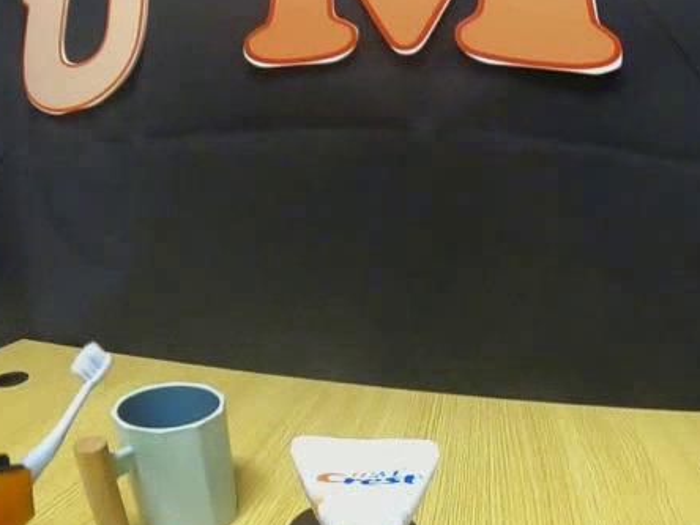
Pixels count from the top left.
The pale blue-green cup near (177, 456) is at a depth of 250 millimetres.
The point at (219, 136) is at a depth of 499 millimetres.
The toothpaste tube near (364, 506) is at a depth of 139 millimetres.
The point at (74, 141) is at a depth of 559 millimetres.
